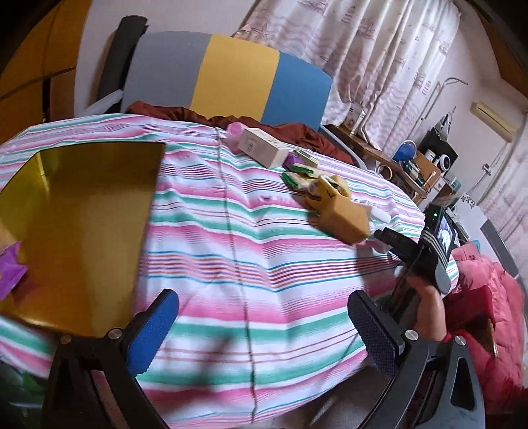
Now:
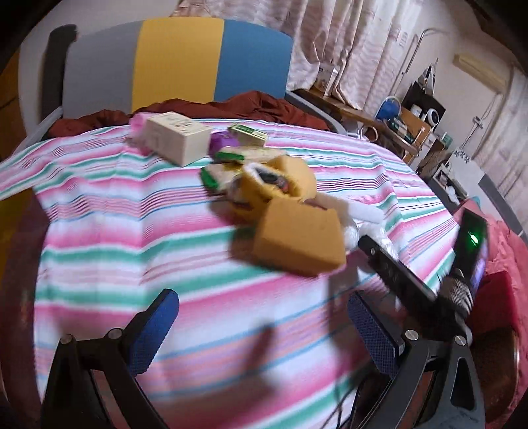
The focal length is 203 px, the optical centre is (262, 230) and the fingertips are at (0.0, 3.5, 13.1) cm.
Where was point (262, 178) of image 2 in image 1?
[330, 184]
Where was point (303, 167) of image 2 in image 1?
[346, 185]
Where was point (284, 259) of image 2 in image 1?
[340, 228]
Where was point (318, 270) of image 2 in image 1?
[354, 240]
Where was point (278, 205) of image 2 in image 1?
[339, 198]
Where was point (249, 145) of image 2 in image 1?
[309, 165]
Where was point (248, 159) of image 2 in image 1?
[315, 173]
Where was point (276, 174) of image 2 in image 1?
[336, 183]
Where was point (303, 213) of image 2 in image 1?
[351, 205]
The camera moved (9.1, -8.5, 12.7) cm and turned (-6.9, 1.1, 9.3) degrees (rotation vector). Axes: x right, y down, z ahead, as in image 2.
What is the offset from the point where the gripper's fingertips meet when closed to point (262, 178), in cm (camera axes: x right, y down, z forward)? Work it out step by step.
Same point in image 1: (330, 184)
Lens distortion: too large to triangulate
Depth: about 18.4 cm
Right of the camera: about 0.0 cm
Down from the camera: about -4.9 cm
Offset = (right, down, depth) - fingertips = (0.0, -4.9, 18.4) - (0.0, 3.5, 13.1) = (0.0, -8.4, 5.3) cm
Between the fingers? no
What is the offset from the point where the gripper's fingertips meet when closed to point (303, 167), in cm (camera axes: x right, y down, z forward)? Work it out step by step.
Same point in image 1: (346, 185)
Lens distortion: too large to triangulate
Depth: about 24.7 cm
Right of the camera: about 5.3 cm
Down from the camera: about -8.1 cm
Offset = (right, down, depth) - fingertips = (5.3, -8.1, 24.7) - (0.0, 3.5, 13.1) = (5.3, -11.6, 11.6) cm
Between the fingers? no
